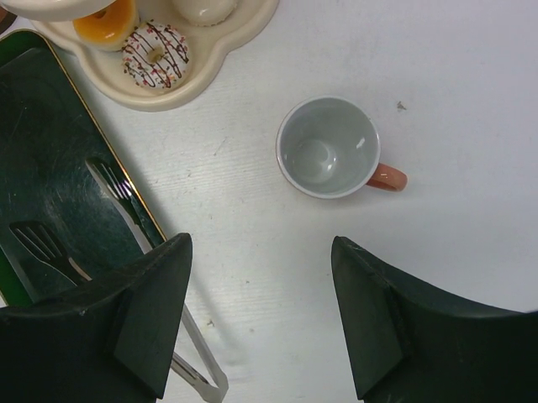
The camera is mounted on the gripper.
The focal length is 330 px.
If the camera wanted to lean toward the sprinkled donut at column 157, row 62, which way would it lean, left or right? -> left
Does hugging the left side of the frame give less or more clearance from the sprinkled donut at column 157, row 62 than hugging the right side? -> less
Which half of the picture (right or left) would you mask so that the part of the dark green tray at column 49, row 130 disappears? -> left
